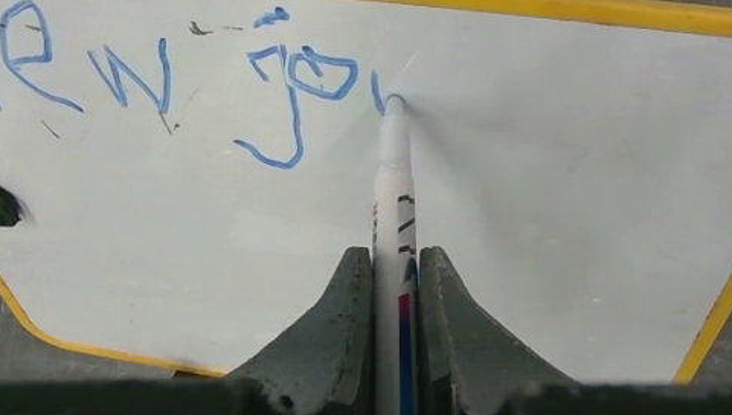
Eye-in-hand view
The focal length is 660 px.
the marker near (389, 177) z-depth - 15.4cm.
camera range to point (8, 170) - 24.4cm.
estimated 3D distance, the marker near (389, 177) to point (217, 109) - 7.2cm.
point (418, 118) depth estimate - 18.8cm.
point (699, 112) z distance from camera - 16.3cm.
